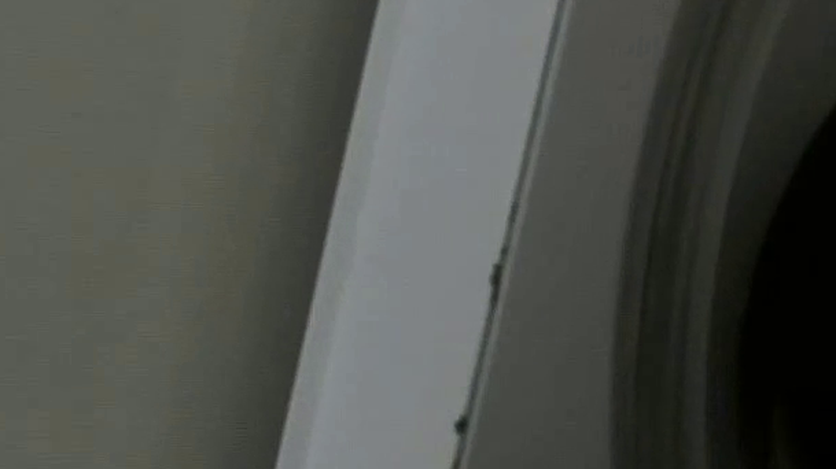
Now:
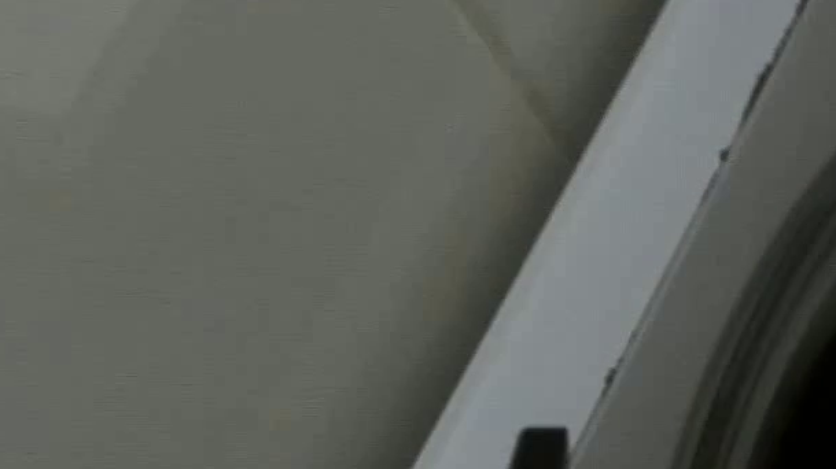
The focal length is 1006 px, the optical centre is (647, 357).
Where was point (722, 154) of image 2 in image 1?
out of view
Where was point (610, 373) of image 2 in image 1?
[494, 272]
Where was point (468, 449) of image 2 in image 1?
[344, 406]
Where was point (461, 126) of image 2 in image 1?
out of view
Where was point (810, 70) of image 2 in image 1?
out of view
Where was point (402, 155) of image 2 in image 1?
[124, 28]
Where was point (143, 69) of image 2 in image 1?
out of view
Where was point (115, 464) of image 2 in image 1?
out of view
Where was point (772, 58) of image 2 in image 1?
out of view
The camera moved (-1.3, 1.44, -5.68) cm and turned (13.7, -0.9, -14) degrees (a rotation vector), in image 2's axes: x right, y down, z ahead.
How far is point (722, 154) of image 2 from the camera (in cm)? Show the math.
Same point in image 1: out of view, so can't triangulate
Depth ≈ 21.4 cm
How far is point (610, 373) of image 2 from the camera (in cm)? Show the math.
Same point in image 1: (494, 272)
Lens distortion: small
Corrected for the turn = (494, 272) rotated by (-13.7, 0.9, 14) degrees = (505, 479)
Disparity in y = 479 - 373 = 106 px
Pixels from centre = 479 - 357 = 122 px
Depth = (focal length × move down - pixels from centre × move ahead) / disparity = (1006 × 1.44 - 122 × (-5.68)) / 106 = (1448.64 - (-692.96)) / 106 = 2141.6 / 106 = 20.2 cm
